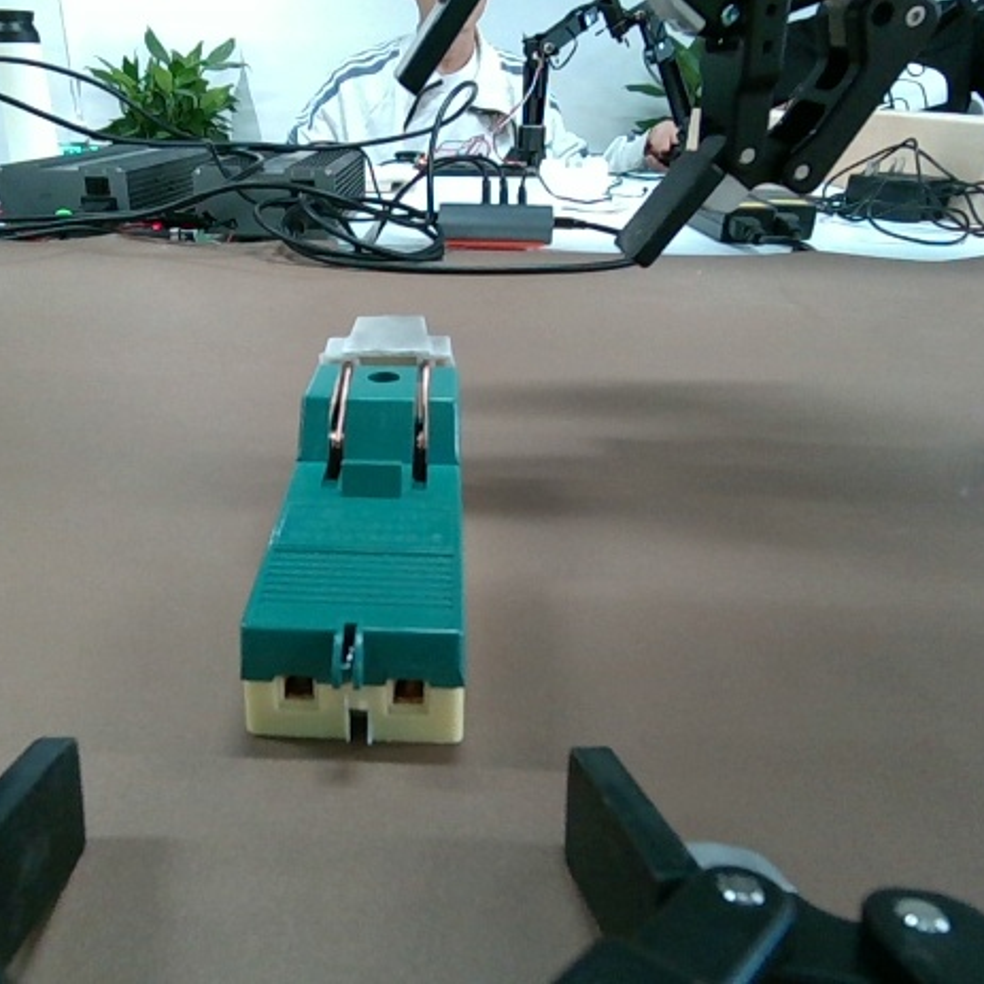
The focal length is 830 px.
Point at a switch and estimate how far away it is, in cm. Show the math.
Location: (358, 547)
Edges: (273, 531), (464, 531)
Size in pixels = 464 - 273 = 191 px
Physical size ≈ 4.3 cm
Depth = focal length · physical size / size in pixels = 830 · 4.3 / 191 = 18.7 cm
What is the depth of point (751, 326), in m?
0.448
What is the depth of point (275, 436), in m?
0.311
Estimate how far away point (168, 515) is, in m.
0.255
